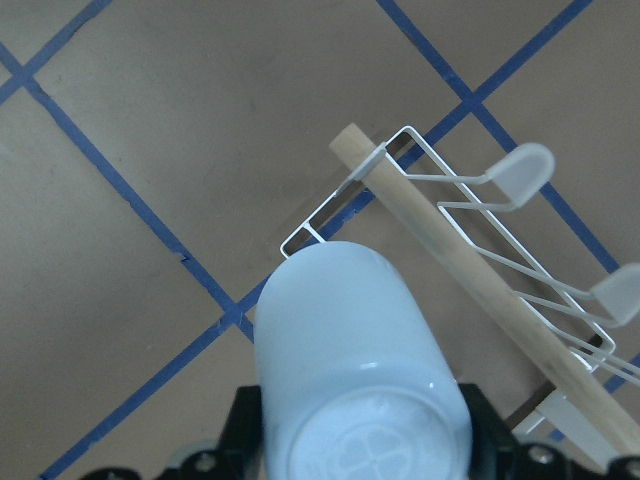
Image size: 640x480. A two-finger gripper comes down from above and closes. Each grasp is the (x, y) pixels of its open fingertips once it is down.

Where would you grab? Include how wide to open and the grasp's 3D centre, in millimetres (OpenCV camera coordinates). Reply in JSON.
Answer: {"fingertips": [[431, 182], [454, 153]], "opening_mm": 28, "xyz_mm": [90, -54, 348]}

